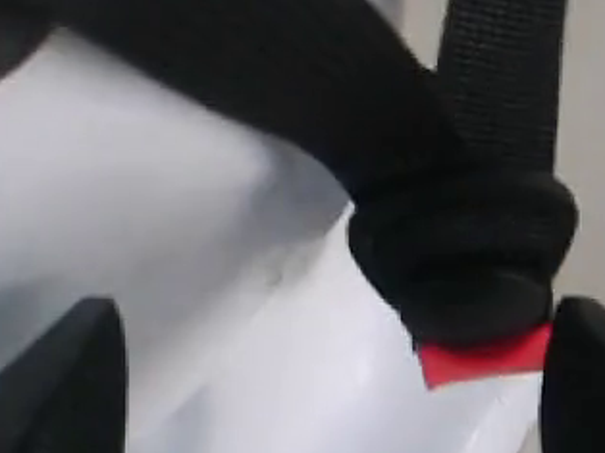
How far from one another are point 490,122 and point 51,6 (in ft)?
0.21

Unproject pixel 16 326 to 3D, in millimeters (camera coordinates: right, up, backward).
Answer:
(-39, -13, -133)

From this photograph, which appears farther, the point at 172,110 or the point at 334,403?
the point at 334,403

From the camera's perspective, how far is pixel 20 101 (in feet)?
0.36

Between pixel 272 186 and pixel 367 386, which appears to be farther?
pixel 367 386

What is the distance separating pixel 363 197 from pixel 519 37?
3.2 cm

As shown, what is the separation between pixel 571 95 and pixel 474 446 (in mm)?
188

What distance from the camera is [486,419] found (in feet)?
0.98

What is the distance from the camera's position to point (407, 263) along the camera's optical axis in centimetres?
13.7

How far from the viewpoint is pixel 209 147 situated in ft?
0.45

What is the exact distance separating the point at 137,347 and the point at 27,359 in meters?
0.06

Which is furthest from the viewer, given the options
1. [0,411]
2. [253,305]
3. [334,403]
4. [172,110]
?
[334,403]

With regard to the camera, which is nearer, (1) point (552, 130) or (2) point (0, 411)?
(2) point (0, 411)

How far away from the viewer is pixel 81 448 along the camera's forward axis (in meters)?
0.10

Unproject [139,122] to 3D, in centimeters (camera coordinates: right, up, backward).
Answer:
(-2.1, 1.4, -12.4)

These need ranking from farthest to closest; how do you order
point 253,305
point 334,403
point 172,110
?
point 334,403, point 253,305, point 172,110

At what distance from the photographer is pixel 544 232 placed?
5.33 inches

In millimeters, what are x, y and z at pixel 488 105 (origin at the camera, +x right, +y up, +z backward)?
(26, 17, -131)

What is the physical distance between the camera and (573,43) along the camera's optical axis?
1.434ft

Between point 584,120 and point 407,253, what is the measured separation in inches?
11.89

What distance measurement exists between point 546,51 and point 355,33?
0.04 m

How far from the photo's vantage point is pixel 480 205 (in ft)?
0.43

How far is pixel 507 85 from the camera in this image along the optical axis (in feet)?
0.43
